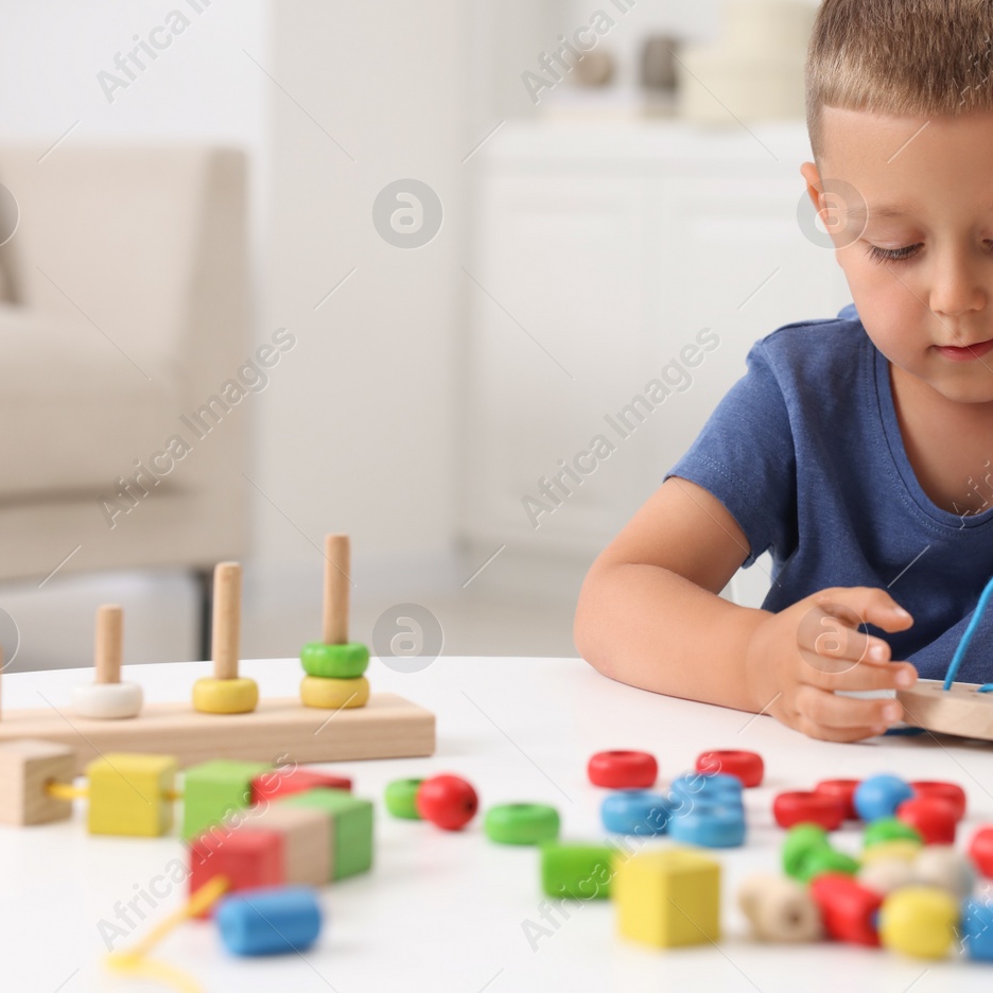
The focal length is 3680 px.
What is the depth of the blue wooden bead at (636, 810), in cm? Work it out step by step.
Edges: (600, 812), (670, 812)
Physical size: about 2.8 cm
Apparent size = 670 - 600 = 70 px
Distance from the camera = focal length * physical size / apparent size = 3680 * 2.8 / 70 = 147.2 cm
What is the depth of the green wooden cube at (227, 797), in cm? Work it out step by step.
Edges: (181, 817), (269, 768)
Physical size: about 3.9 cm
Apparent size = sqrt((269 - 181)^2 + (817 - 768)^2) = 101 px
Distance from the camera = focal length * physical size / apparent size = 3680 * 3.9 / 101 = 142.1 cm
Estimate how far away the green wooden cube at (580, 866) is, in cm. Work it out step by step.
Edges: (540, 853), (619, 853)
Physical size: about 3.0 cm
Apparent size = 619 - 540 = 79 px
Distance from the camera = focal length * physical size / apparent size = 3680 * 3.0 / 79 = 139.7 cm
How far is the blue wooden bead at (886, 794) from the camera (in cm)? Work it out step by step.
Edges: (853, 796), (913, 796)
Physical size: about 2.4 cm
Apparent size = 913 - 853 = 60 px
Distance from the camera = focal length * physical size / apparent size = 3680 * 2.4 / 60 = 147.2 cm
